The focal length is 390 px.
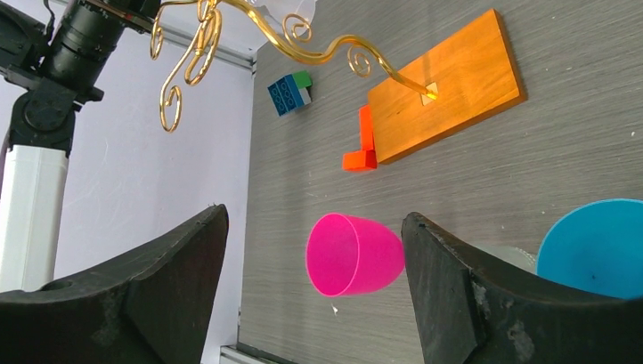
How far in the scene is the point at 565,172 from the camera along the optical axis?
380 mm

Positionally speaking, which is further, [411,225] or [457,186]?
[457,186]

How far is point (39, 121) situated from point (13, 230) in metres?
0.120

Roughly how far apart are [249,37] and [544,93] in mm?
741

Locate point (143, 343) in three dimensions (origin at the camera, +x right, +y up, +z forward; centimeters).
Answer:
(-3.8, -3.4, 8.1)

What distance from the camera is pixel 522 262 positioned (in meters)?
0.400

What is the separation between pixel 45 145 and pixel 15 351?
1.505 ft

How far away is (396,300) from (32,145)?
474 mm

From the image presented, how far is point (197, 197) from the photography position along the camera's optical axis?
91.6 centimetres

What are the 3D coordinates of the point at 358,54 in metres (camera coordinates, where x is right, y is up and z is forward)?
(0.063, 0.217, 0.651)

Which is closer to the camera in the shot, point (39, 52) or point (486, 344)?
point (486, 344)

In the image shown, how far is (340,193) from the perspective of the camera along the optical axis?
2.114ft

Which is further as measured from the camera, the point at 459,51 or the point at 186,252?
the point at 459,51

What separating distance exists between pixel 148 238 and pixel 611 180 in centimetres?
81.4

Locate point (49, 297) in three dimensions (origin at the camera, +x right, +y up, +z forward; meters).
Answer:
(-0.045, -0.019, 0.063)

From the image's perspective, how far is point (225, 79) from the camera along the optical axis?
3.324 feet

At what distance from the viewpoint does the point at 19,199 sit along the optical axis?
402 mm

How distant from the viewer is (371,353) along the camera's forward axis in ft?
1.780

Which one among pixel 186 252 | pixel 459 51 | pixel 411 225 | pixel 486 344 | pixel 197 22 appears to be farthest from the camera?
pixel 197 22

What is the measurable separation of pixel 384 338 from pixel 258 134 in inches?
21.65

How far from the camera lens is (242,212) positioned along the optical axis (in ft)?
3.036

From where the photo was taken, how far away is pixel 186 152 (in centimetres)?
91.8

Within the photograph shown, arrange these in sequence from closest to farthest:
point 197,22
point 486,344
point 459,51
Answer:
point 486,344 → point 459,51 → point 197,22
